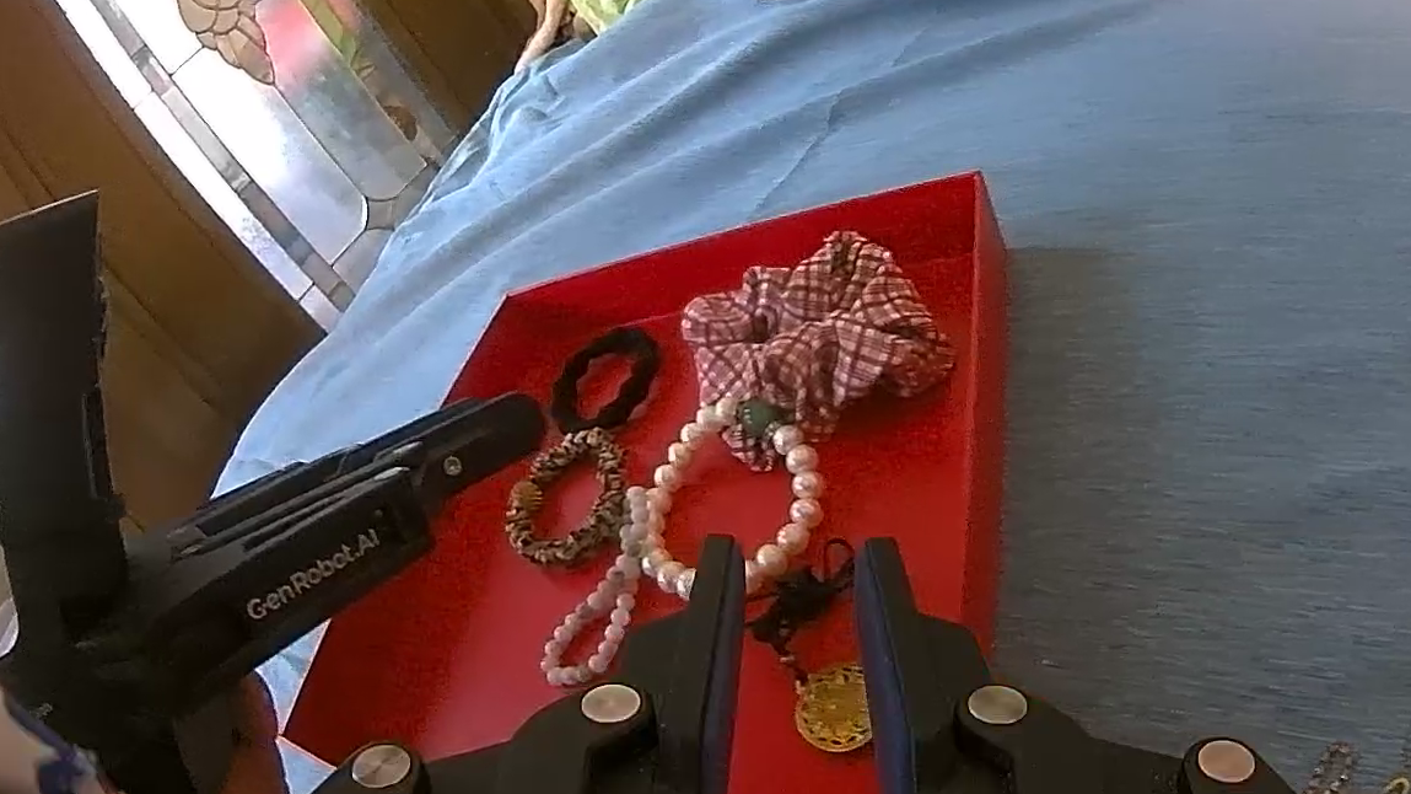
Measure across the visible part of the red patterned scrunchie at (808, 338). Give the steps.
Real size ≈ 8.2 cm
Edges: (701, 395), (915, 291)
Size in pixels = √((915 - 701)² + (395 - 291)²) = 238 px
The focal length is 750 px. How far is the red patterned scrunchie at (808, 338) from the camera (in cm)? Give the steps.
Depth = focal length × real size / size in pixels = 750 × 8.2 / 238 = 25.8 cm
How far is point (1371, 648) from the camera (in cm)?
12.3
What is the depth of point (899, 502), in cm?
21.6
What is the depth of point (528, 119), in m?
0.650
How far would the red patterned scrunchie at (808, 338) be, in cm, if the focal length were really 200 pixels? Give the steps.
Depth = focal length × real size / size in pixels = 200 × 8.2 / 238 = 6.9 cm
